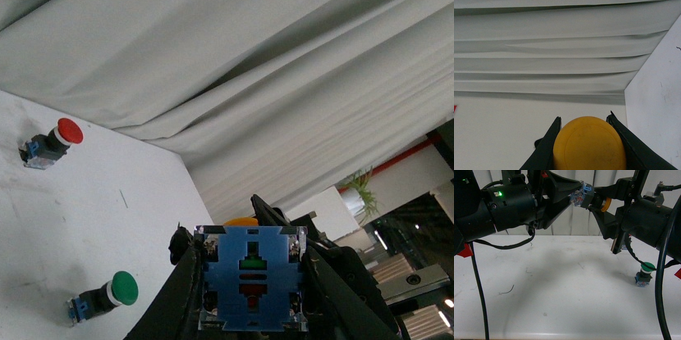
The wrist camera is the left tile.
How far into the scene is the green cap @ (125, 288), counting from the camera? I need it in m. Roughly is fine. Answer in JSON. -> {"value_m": 0.35}
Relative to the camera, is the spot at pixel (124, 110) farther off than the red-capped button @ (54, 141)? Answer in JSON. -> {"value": true}
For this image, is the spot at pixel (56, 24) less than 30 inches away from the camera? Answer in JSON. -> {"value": true}
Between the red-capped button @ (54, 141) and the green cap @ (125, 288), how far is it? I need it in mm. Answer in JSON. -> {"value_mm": 204}
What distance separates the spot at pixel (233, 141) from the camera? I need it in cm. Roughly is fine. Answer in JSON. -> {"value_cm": 97}
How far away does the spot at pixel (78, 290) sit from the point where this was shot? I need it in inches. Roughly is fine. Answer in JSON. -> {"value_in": 15}
